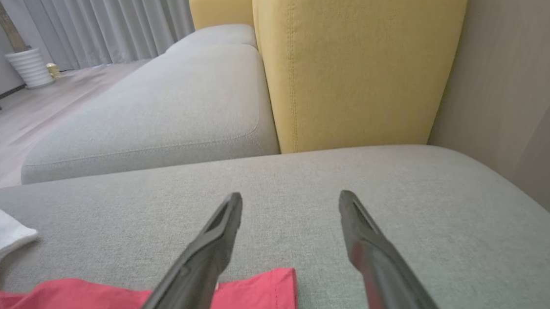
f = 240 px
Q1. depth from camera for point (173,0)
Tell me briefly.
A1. Looks like 314.0cm.

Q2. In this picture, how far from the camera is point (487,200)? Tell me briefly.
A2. The camera is 24.7cm from point (487,200).

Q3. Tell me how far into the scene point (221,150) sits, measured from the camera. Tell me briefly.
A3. It's roughly 50.6cm from the lens.

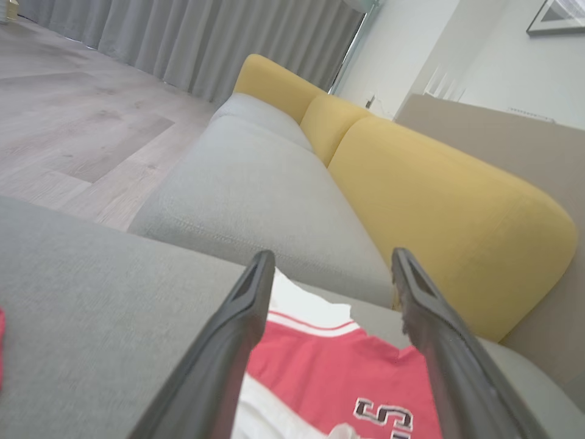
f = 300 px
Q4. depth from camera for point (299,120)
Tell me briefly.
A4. Looks like 272.7cm.

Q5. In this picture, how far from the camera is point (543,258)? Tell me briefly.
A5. The camera is 58.5cm from point (543,258).

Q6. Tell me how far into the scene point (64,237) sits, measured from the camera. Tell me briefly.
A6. It's roughly 34.4cm from the lens.

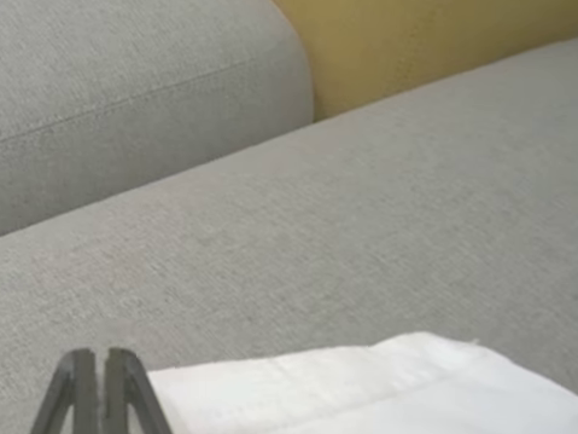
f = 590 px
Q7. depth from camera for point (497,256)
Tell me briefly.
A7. Looks like 28.7cm.

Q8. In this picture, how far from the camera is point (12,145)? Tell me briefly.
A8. The camera is 34.9cm from point (12,145).

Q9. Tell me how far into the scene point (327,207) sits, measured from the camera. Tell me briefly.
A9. It's roughly 29.9cm from the lens.

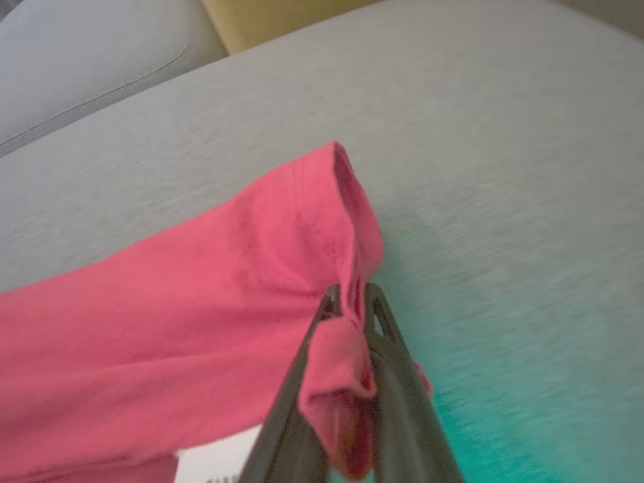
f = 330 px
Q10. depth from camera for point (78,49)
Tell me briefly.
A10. Looks like 49.4cm.

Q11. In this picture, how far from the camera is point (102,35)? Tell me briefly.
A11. The camera is 50.4cm from point (102,35).

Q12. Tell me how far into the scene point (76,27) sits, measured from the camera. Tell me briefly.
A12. It's roughly 54.6cm from the lens.

